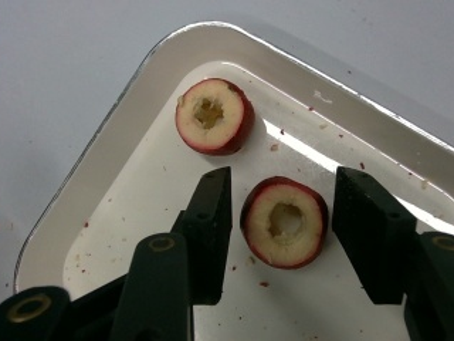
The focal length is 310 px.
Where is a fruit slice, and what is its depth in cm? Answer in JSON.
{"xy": [213, 110], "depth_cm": 11.7}
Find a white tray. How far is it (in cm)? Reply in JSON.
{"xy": [125, 191], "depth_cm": 14.0}
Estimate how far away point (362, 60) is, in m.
0.121
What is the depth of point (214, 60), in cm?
13.4
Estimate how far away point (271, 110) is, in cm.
12.5
